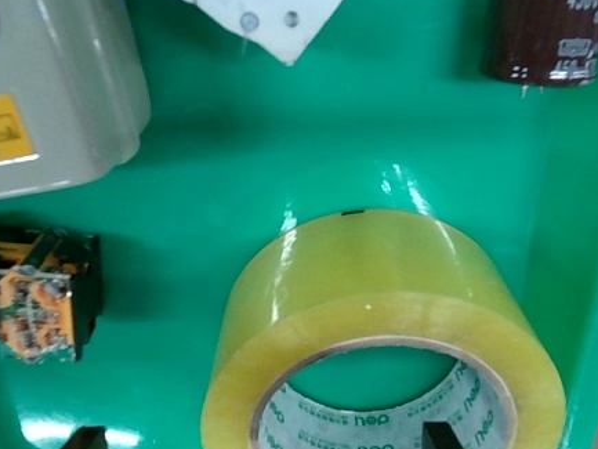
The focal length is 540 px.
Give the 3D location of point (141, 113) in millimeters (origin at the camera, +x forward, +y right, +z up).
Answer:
(145, -42, 30)

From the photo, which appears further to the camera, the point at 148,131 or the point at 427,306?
the point at 148,131

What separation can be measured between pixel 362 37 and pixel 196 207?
0.075 m

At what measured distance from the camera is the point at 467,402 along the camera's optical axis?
19.4 centimetres

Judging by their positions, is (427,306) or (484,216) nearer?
(427,306)

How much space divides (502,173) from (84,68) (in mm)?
127

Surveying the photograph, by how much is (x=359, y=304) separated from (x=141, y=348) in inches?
4.10

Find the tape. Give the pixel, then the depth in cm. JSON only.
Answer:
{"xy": [379, 380], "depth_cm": 21.6}

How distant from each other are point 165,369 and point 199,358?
0.050 ft

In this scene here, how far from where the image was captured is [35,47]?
10.7 centimetres

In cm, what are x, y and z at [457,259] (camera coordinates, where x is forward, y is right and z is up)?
(16.0, 4.8, -1.0)

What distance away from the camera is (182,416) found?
22.3 cm

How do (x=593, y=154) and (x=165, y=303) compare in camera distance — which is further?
(x=165, y=303)

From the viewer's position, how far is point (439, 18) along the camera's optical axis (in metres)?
0.151

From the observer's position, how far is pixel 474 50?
6.12 inches

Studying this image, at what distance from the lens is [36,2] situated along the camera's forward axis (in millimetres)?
104

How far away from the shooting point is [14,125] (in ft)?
0.373

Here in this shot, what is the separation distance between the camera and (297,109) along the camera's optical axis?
164 millimetres
